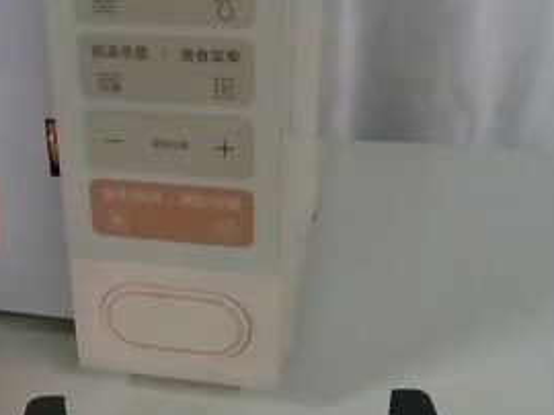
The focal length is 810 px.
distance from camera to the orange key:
286 mm
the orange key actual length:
59 mm
